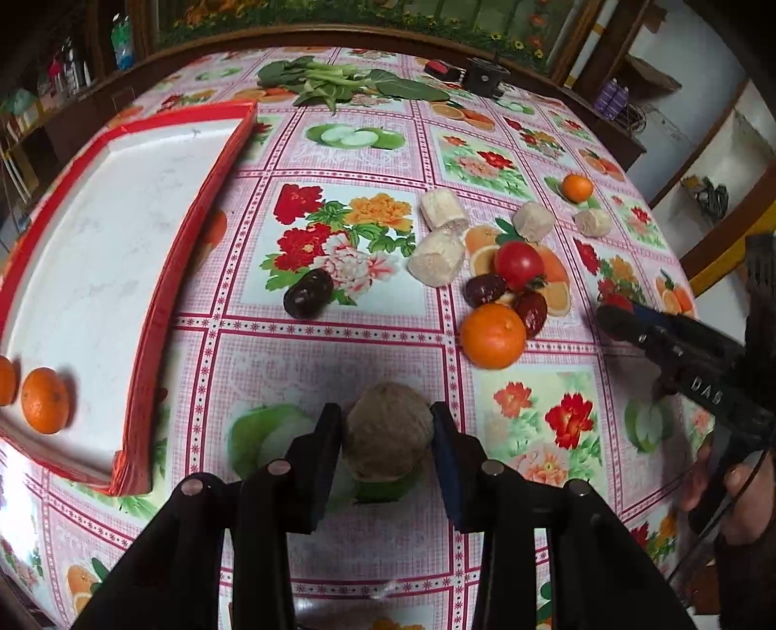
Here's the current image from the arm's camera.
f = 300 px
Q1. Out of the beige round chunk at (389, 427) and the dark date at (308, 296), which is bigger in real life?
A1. The beige round chunk

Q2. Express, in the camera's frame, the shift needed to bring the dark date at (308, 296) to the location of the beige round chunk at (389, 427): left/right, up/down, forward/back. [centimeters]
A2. Right by 3.6 cm, down by 5.0 cm and back by 3.1 cm

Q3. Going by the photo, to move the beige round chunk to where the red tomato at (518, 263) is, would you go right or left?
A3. Right

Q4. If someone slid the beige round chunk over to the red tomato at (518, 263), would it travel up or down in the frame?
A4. Up

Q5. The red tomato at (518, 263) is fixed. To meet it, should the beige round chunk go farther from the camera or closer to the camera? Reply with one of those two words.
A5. Farther

